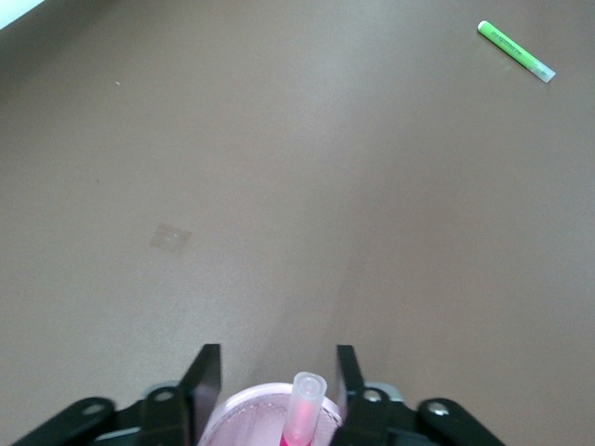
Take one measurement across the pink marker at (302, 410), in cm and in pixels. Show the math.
Actual span ≈ 1.3 cm
Edge pixels: (288, 407), (318, 414)
Apparent span = √((318 - 288)² + (414 - 407)²) = 31 px
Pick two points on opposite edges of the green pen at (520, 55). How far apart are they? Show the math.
Actual span ≈ 12.9 cm
Edge pixels: (479, 24), (551, 78)
Apparent span = √((551 - 479)² + (78 - 24)²) = 90 px
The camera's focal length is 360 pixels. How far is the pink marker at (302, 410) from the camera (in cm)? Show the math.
Distance = focal length × actual span / apparent span = 360 × 1.3 / 31 = 15.1 cm
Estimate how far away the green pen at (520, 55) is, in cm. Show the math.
Distance = focal length × actual span / apparent span = 360 × 12.9 / 90 = 51.6 cm
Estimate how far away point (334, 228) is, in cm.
33.3
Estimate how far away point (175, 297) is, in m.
0.279
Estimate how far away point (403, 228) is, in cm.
34.6
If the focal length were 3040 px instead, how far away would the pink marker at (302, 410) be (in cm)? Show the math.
Distance = focal length × actual span / apparent span = 3040 × 1.3 / 31 = 127.5 cm
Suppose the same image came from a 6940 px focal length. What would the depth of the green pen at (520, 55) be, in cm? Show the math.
Distance = focal length × actual span / apparent span = 6940 × 12.9 / 90 = 994.7 cm
